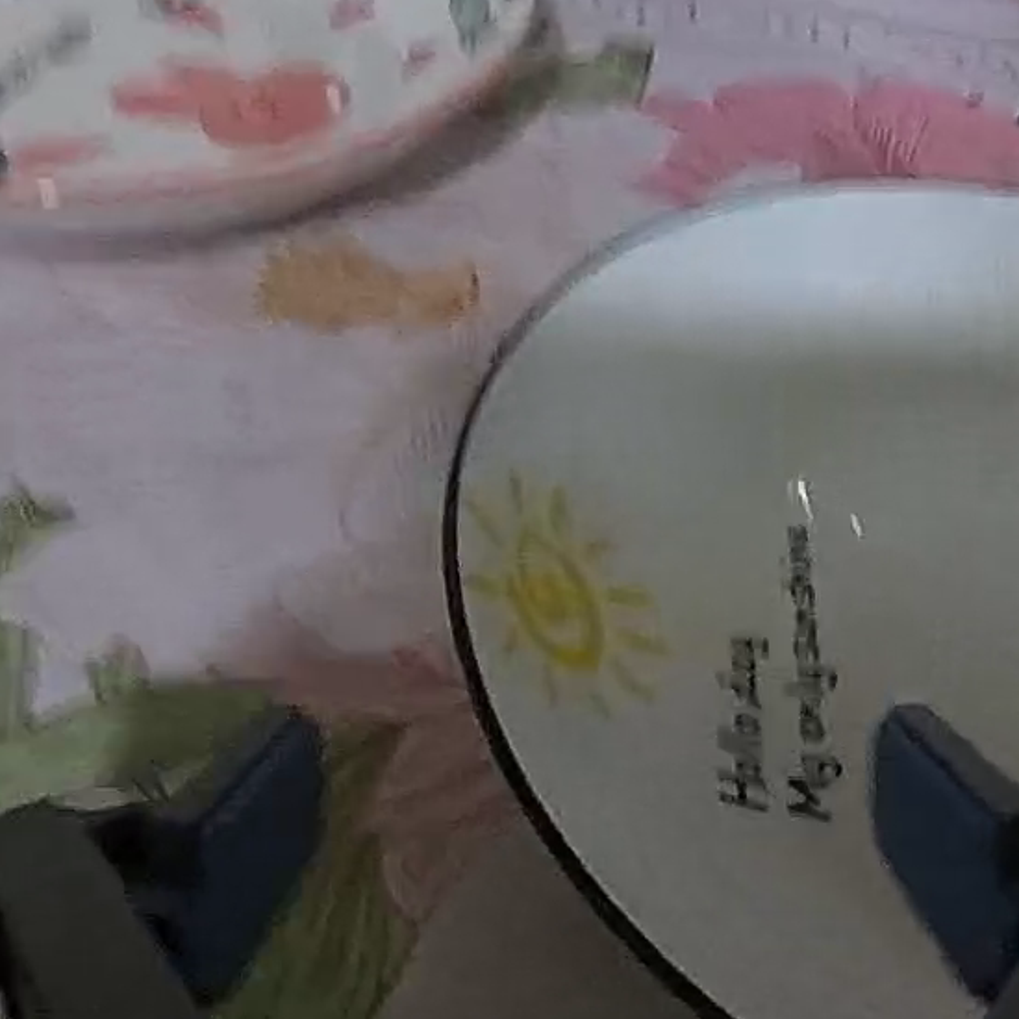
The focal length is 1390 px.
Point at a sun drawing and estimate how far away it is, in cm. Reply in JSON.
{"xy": [593, 634], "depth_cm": 19.5}
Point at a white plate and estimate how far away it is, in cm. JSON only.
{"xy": [162, 39], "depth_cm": 34.4}
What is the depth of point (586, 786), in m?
0.162
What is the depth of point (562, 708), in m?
0.176
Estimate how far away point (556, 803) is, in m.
0.150
